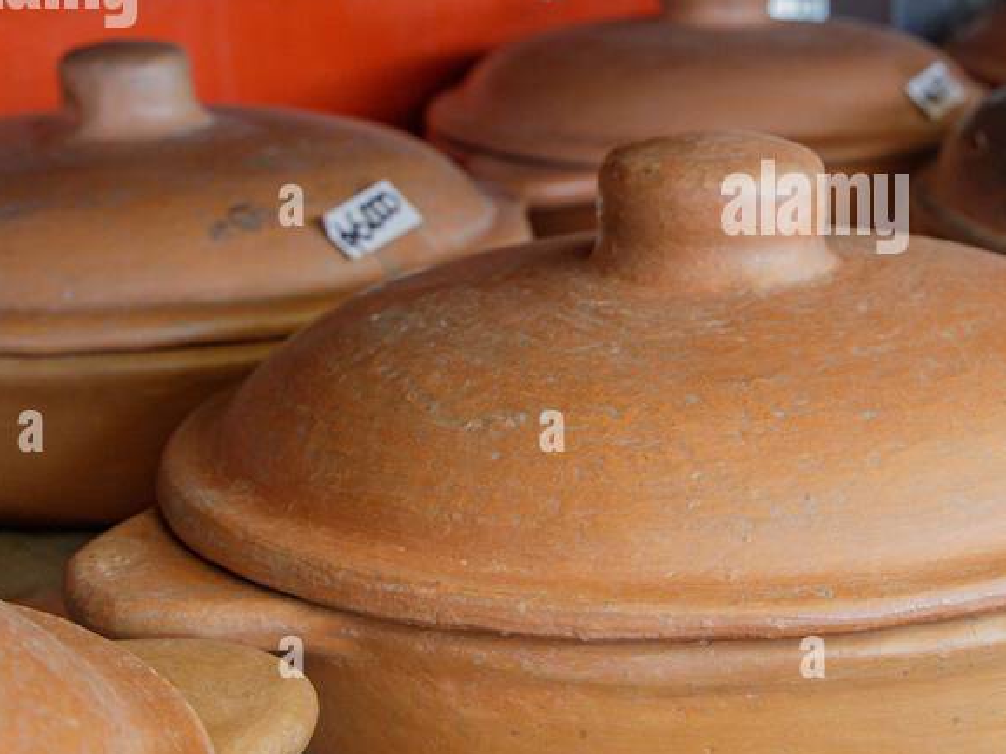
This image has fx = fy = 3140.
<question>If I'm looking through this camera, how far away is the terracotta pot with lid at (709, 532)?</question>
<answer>around 71.0cm</answer>
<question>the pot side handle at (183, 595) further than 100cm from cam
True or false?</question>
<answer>false</answer>
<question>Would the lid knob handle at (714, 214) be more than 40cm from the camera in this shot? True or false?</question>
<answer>true</answer>
